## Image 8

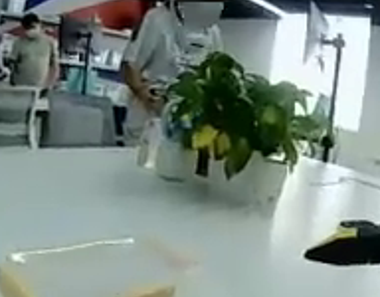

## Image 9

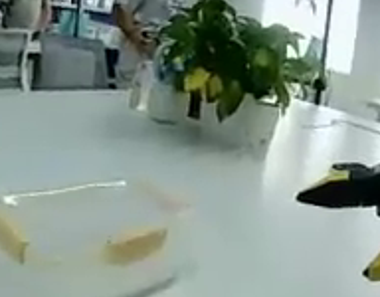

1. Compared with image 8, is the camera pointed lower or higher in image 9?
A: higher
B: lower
B
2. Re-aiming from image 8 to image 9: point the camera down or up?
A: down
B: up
A
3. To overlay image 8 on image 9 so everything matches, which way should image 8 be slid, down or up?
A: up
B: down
A
